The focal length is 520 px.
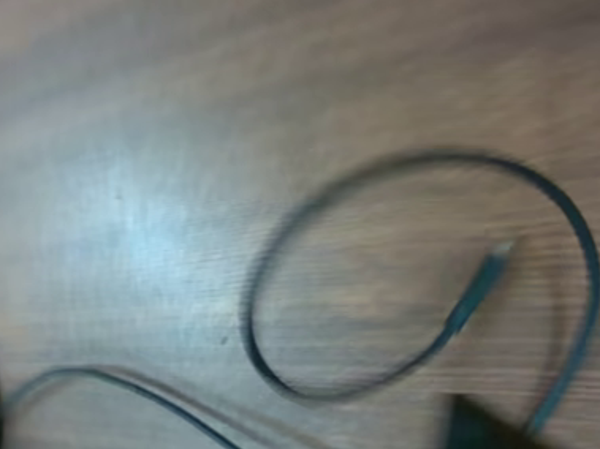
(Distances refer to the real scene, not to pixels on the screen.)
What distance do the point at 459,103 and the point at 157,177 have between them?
0.159 m

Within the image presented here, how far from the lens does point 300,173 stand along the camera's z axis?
253 millimetres

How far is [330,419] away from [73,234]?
18.7 centimetres

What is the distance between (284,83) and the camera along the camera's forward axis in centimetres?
25.9

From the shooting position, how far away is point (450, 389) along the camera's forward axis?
0.732ft

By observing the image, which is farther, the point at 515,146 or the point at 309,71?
the point at 309,71

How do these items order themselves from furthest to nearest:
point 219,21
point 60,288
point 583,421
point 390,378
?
point 60,288 > point 219,21 > point 390,378 > point 583,421

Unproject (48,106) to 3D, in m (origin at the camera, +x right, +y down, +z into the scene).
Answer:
(-0.166, -0.078, 0.319)

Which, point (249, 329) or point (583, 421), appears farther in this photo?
point (249, 329)

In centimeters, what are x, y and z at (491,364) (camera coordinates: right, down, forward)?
(7.6, 5.6, 21.8)

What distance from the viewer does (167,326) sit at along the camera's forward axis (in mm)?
275

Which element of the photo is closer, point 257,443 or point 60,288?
point 257,443

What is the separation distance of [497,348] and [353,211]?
0.082 meters

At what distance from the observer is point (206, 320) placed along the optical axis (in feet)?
0.874

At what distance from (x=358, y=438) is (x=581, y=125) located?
0.518 feet

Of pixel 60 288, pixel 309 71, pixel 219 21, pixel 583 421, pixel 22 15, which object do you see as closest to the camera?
pixel 583 421

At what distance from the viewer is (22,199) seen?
0.323m

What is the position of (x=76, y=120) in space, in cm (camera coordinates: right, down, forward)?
(-14.1, -6.6, 30.9)

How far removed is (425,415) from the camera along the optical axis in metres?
0.226

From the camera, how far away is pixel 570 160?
0.213 metres

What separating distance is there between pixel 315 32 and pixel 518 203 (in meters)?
0.121

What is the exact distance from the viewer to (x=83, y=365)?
0.295 meters

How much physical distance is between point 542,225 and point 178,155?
0.178 metres
